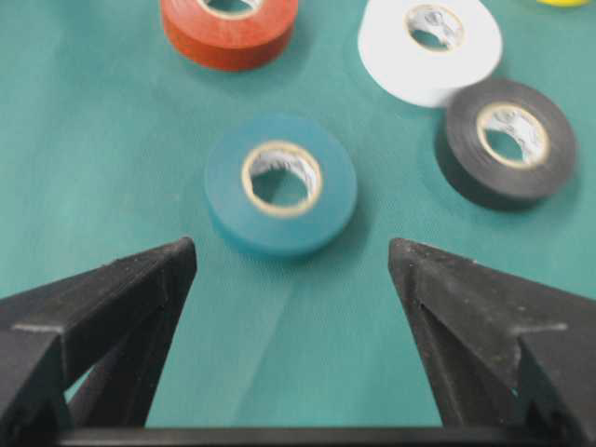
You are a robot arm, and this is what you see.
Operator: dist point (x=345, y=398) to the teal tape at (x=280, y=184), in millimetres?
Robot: Looks like 108 millimetres.
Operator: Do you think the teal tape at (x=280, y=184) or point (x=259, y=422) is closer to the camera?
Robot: Point (x=259, y=422) is closest.
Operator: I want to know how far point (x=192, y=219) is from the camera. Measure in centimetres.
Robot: Approximately 28.8 centimetres.
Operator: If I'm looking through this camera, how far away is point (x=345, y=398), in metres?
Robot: About 0.263 metres.
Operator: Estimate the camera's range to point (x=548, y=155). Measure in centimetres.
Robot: Estimated at 30.7 centimetres.
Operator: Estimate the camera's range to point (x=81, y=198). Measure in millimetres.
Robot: It's 285 millimetres away.
